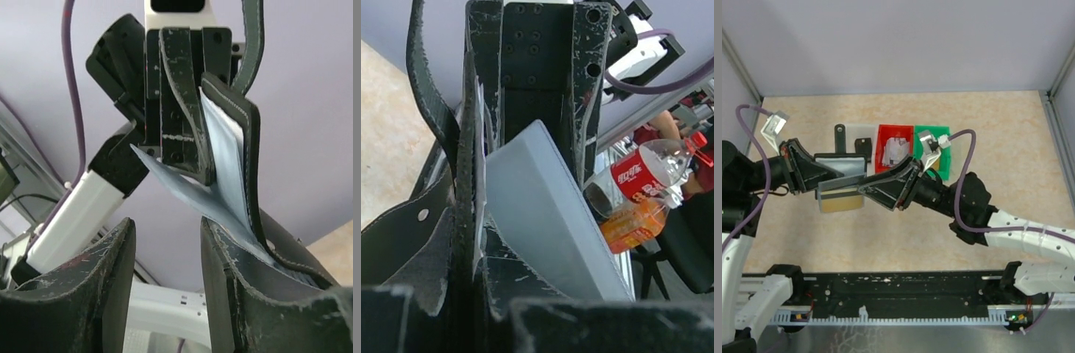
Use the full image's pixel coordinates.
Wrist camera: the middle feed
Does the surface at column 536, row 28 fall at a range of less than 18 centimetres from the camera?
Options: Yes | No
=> No
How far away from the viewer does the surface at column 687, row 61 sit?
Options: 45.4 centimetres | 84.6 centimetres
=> 84.6 centimetres
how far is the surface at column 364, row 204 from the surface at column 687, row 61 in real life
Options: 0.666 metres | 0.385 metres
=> 0.666 metres
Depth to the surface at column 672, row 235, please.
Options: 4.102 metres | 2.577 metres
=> 2.577 metres
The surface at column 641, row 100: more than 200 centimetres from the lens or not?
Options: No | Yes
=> No
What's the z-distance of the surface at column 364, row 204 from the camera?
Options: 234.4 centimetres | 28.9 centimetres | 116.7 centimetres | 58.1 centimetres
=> 58.1 centimetres
